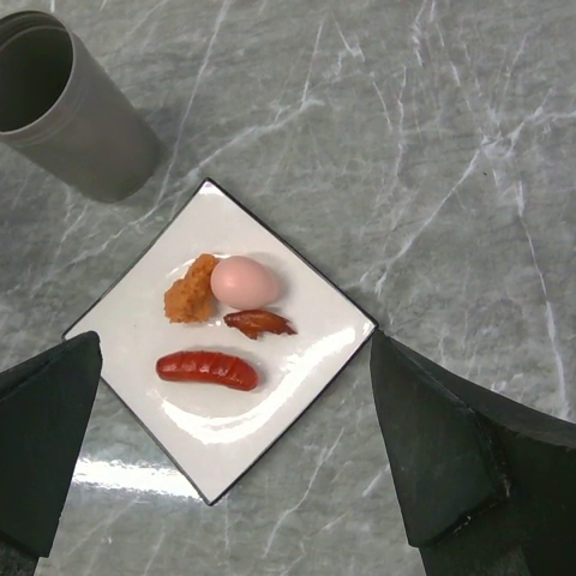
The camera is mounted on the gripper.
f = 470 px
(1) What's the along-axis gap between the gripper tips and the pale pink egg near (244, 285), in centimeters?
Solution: Around 18.0 centimeters to go.
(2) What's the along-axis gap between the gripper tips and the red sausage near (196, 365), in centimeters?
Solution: Around 13.2 centimeters to go.
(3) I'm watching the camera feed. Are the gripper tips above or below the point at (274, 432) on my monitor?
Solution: In the shot, the gripper tips are above the point at (274, 432).
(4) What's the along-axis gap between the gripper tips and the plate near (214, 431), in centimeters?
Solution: Around 8.9 centimeters to go.
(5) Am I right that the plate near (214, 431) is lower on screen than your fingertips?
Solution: Yes.
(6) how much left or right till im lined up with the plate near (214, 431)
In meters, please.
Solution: About 0.026 meters to the left.
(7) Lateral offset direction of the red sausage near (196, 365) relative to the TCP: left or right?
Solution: Left, as far as I can tell.
